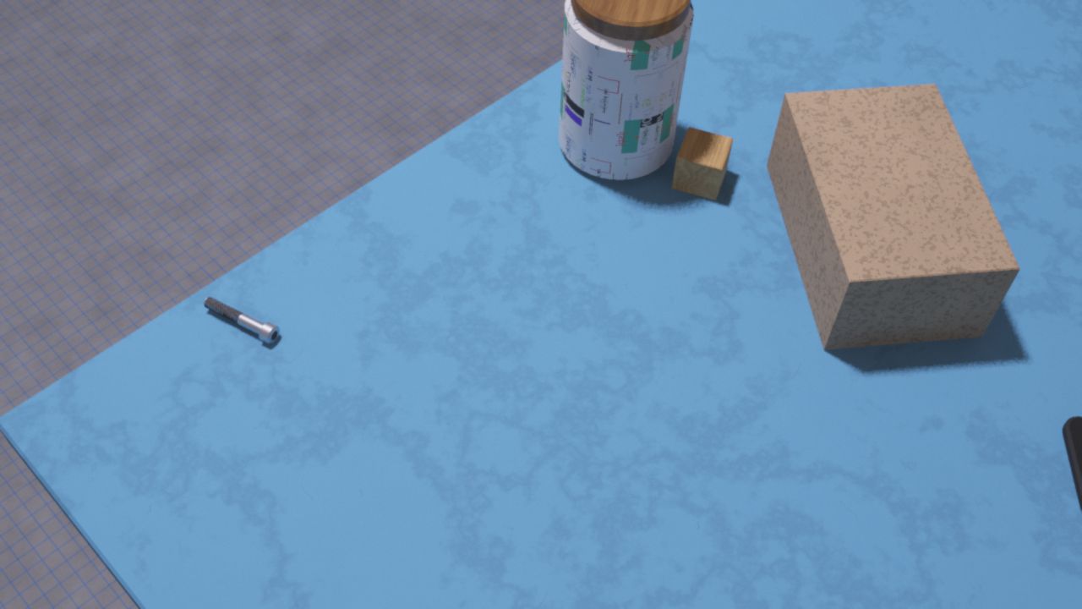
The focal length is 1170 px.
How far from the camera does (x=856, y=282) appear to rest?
69.3 centimetres

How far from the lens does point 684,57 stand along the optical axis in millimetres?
766

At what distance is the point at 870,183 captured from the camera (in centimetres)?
74.0

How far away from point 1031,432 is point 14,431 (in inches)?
24.34

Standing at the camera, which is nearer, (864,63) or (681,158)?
(681,158)

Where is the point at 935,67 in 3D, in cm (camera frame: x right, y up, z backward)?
(31.0, 18.6, -91.5)

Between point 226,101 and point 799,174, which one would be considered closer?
point 799,174

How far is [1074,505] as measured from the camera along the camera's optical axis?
2.255ft

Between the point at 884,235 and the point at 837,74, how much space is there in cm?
23.7

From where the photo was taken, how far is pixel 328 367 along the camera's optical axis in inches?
28.88

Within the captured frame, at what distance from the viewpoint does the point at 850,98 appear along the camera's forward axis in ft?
2.58

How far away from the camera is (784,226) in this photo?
81.3 cm

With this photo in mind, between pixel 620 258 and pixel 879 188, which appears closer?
pixel 879 188

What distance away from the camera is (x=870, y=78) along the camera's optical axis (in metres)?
0.91

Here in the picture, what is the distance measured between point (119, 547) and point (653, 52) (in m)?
0.43

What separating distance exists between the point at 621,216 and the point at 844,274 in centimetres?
17.6

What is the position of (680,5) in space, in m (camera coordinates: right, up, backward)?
(0.087, 0.188, -0.732)

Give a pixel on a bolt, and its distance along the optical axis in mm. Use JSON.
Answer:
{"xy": [243, 320], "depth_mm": 742}
